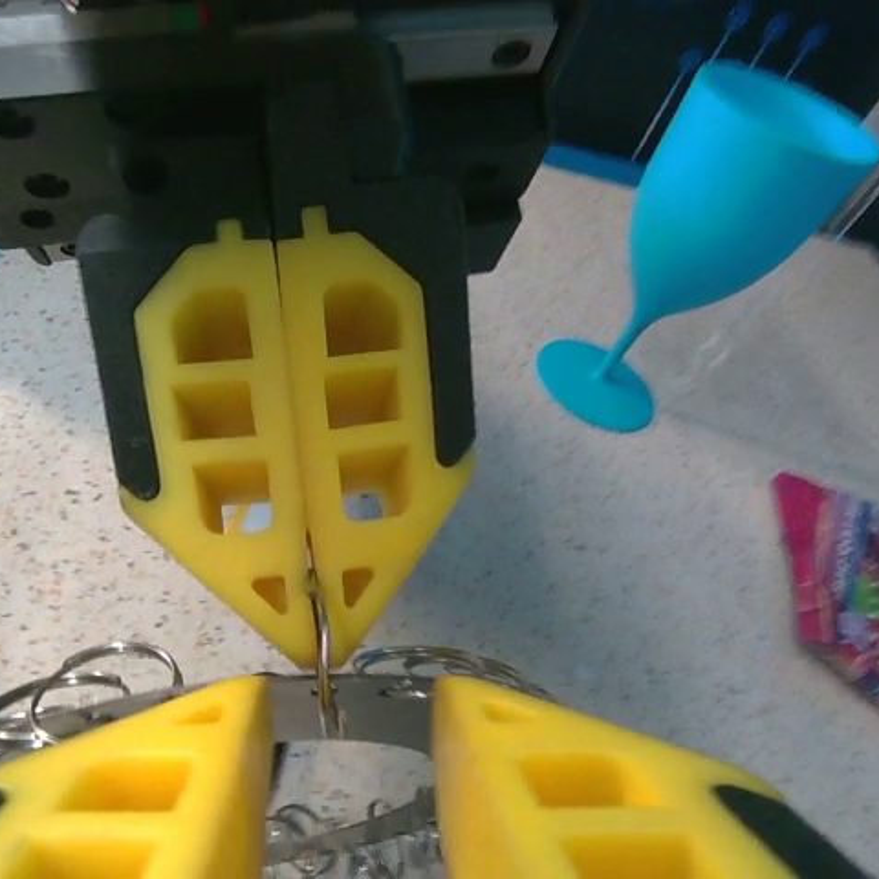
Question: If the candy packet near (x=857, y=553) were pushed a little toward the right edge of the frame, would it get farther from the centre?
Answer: yes

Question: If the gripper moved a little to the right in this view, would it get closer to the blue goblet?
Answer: yes

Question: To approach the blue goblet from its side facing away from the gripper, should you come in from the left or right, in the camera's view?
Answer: right

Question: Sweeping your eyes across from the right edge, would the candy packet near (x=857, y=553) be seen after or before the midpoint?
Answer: before

